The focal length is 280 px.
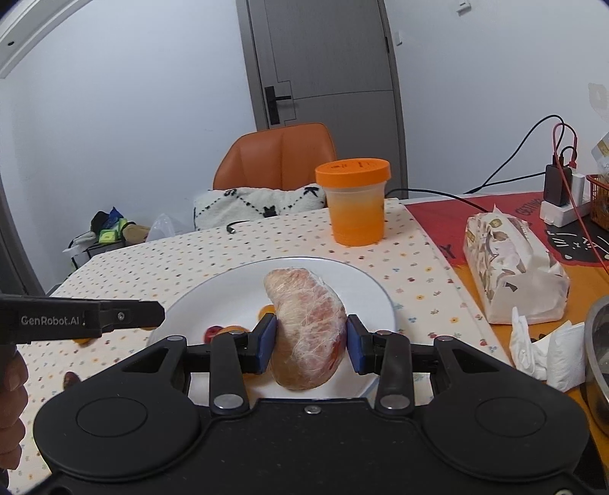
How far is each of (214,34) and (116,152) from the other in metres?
1.00

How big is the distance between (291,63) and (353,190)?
145.5 cm

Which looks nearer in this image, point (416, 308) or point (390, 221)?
point (416, 308)

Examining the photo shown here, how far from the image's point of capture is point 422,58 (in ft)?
3.51

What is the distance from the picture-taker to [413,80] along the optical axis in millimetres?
1241

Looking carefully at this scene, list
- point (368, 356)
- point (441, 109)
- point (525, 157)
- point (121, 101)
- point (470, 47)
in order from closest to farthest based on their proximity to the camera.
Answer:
point (368, 356) → point (525, 157) → point (470, 47) → point (441, 109) → point (121, 101)

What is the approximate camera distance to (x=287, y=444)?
1.76 inches

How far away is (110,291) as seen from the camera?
37.6 centimetres

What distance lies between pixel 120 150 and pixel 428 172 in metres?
1.93

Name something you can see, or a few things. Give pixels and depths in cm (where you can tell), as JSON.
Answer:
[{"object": "plate", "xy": [361, 278], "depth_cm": 25.1}, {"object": "red fruit", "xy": [212, 332]}, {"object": "large peeled pomelo segment", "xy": [308, 331], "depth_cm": 12.9}]

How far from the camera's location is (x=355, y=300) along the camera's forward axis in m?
0.24

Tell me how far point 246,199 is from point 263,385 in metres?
0.75

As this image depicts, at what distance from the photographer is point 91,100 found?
1.30 m

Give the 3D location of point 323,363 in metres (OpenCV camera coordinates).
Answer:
(0.005, 0.050, 0.120)

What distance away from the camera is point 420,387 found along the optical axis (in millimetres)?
166

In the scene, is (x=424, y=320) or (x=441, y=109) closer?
(x=424, y=320)

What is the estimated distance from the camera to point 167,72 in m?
1.33

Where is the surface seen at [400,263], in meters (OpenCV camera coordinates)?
(0.104, 0.014, 0.328)
